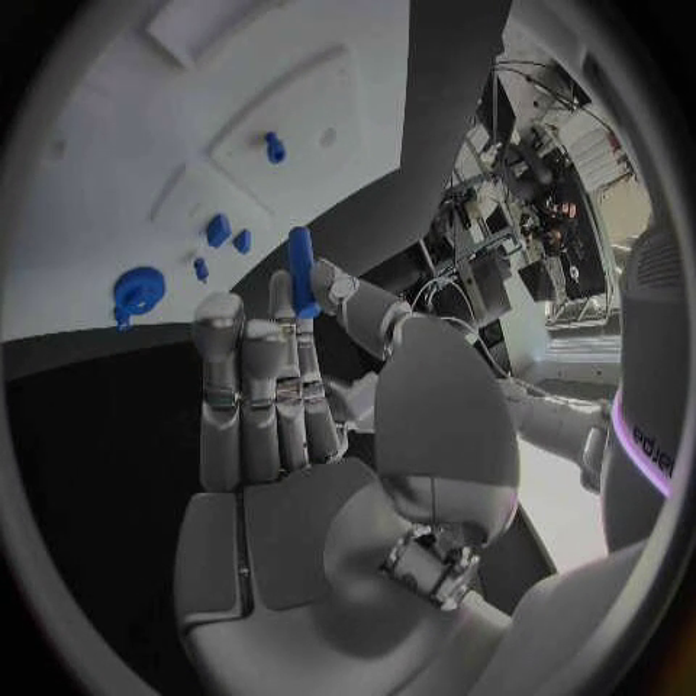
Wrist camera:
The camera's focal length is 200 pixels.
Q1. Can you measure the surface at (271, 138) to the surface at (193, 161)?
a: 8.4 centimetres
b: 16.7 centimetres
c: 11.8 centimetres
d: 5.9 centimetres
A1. d

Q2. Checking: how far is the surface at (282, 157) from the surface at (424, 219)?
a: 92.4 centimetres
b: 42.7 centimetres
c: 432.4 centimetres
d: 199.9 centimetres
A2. b

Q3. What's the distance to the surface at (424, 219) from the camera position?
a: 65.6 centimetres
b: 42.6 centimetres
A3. b

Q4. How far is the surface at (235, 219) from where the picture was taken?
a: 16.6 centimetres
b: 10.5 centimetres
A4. a

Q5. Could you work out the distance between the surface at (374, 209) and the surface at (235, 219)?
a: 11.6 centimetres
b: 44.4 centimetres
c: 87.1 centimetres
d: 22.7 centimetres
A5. d

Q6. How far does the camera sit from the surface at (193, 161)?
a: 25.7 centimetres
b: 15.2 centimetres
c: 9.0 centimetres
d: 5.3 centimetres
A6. c

